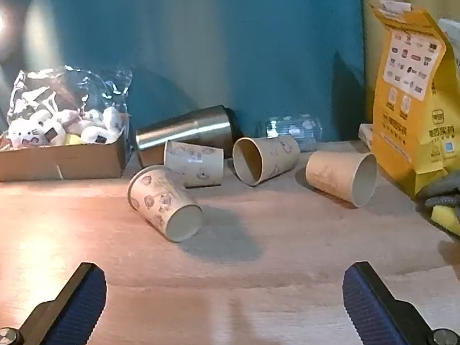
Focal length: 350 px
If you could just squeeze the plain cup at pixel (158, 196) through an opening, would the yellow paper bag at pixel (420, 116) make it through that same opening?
no
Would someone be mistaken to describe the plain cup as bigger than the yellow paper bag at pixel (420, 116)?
yes
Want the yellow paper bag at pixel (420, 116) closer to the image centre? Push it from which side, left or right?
right
